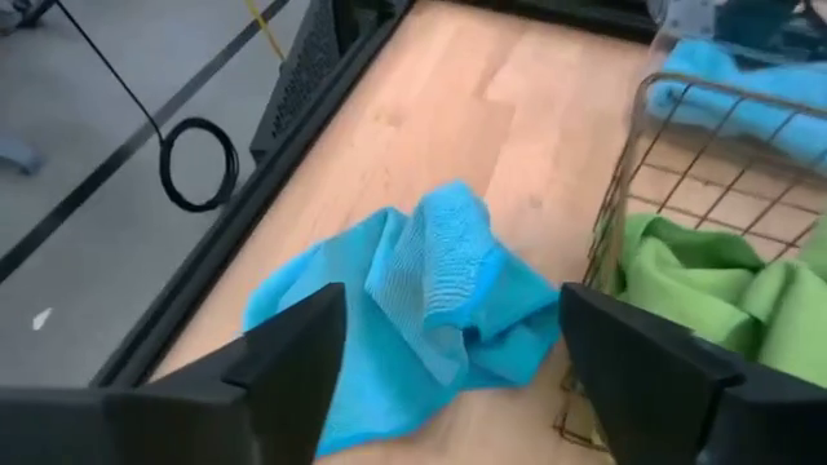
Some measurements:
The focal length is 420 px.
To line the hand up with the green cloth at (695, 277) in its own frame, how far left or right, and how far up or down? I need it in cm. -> Right: 14.5 cm, down: 4.5 cm.
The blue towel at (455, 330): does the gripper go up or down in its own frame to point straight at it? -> Down.
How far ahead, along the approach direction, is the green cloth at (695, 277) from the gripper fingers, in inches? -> 4.5 in.
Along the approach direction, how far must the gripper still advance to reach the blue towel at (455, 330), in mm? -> 108 mm.
